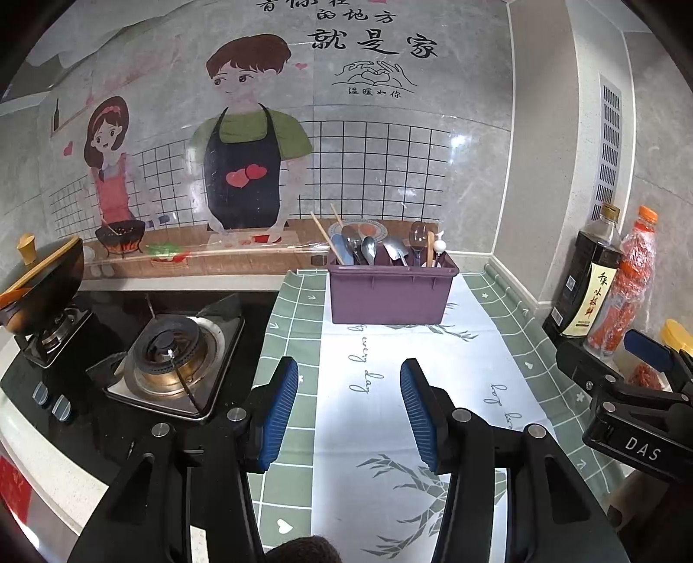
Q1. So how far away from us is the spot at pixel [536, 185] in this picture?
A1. 14.3 inches.

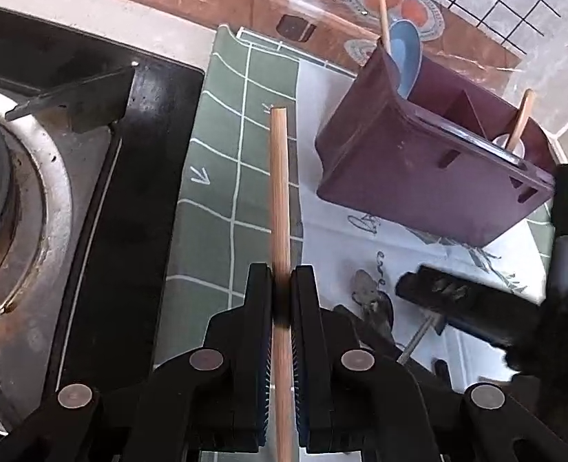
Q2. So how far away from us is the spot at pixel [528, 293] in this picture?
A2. 14.4 inches.

